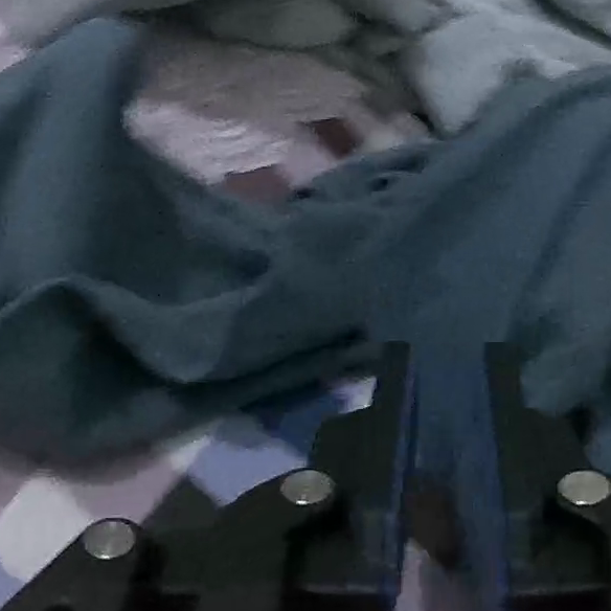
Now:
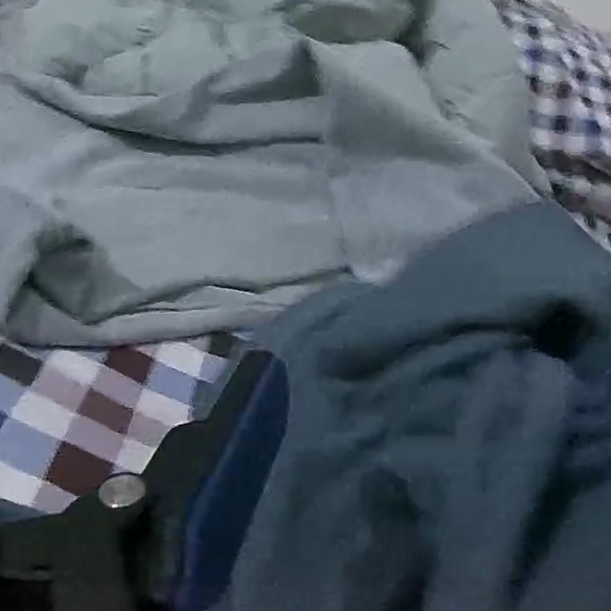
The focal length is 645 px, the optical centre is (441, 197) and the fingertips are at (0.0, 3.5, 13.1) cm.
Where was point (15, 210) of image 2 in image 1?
[482, 30]
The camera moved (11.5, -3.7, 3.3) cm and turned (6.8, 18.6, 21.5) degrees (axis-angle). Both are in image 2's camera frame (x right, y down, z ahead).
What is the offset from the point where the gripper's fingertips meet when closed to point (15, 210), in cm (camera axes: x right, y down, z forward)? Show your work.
Match in image 1: (482, 30)
Lens distortion: too large to triangulate
Depth ≈ 27.5 cm
Right of the camera ≈ -21.6 cm
Down from the camera ≈ 0.7 cm
Offset = (right, down, depth) − fingertips = (-21.6, 0.7, 27.5) − (0.0, 3.5, 13.1) = (-21.6, -2.8, 14.4) cm
If I closed now, would that point be between the fingertips? no
